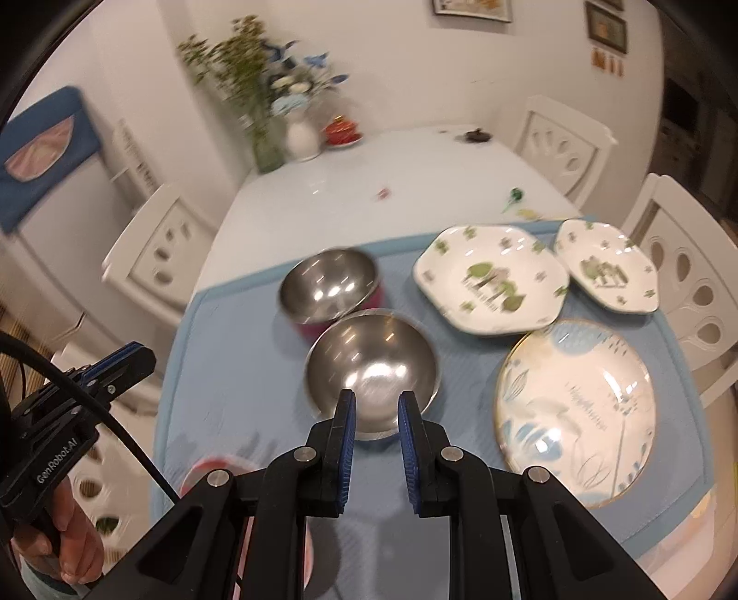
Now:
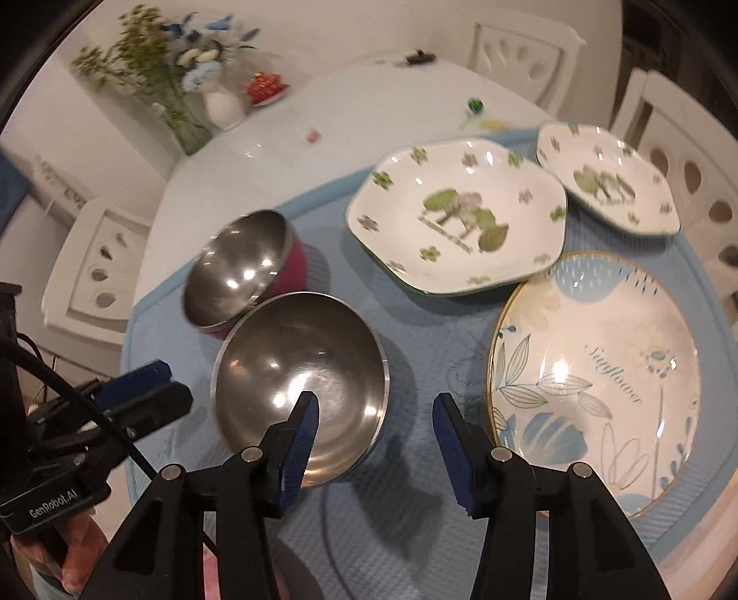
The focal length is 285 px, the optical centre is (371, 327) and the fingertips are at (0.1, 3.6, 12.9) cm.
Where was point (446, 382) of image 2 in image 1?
[468, 394]
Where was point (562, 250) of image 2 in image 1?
[557, 316]
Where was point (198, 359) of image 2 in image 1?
[267, 344]
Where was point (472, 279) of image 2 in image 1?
[494, 327]
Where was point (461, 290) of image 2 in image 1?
[486, 332]
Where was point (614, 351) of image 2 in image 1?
[587, 390]
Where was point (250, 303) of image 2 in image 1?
[342, 313]
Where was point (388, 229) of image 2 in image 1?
[441, 284]
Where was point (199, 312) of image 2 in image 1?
[293, 310]
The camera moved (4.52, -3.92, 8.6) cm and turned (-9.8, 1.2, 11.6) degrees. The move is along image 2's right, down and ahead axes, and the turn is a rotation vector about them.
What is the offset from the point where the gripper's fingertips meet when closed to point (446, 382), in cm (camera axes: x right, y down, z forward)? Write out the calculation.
Same point in image 1: (468, 394)
Lens distortion: small
Corrected for the turn = (468, 394) rotated by (9.8, -1.2, -11.6) degrees = (466, 325)
Disparity in y = 325 − 382 = -57 px
Pixels from centre = 325 − 327 = -2 px
Depth = (focal length × move down − pixels from centre × move ahead) ÷ disparity = (285 × (-3.92) − (-2) × 8.6) ÷ (-57) = (-1117.2 − (-17.2)) ÷ (-57) = -1100 ÷ (-57) = 19.3 cm
Right of the camera ≈ 5.3 cm
Down from the camera ≈ 3.9 cm
Offset = (right, down, depth) − fingertips = (5.3, 3.9, 19.3) − (0.1, 3.6, 12.9) = (5.2, 0.3, 6.4) cm
Would the fingertips close on that exact spot? no
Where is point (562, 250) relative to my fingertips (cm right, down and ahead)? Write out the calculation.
Same point in image 1: (557, 316)
Lens distortion: too large to triangulate
Depth ≈ 16.4 cm
Right of the camera ≈ 13.5 cm
Down from the camera ≈ -5.5 cm
Offset = (right, down, depth) − fingertips = (13.5, -5.5, 16.4) − (0.1, 3.6, 12.9) = (13.4, -9.1, 3.5) cm
Would the fingertips close on that exact spot? no
